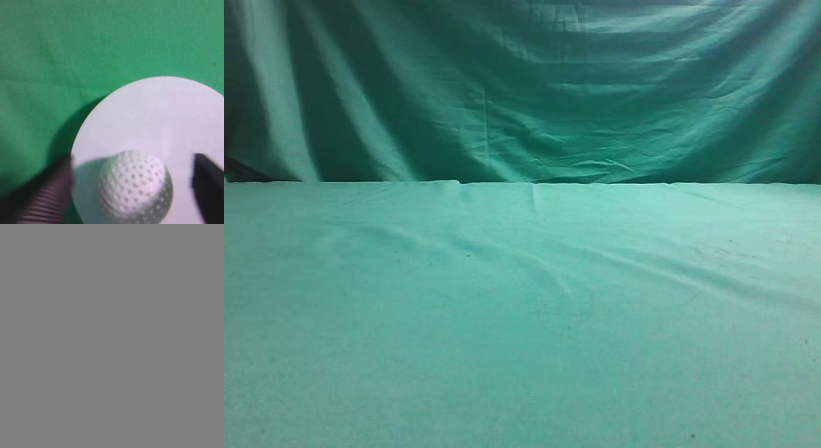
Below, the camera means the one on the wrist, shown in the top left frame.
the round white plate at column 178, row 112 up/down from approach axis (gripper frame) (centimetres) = 1.3 up
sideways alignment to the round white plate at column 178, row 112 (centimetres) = 3.0 to the right
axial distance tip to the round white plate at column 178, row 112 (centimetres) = 4.8
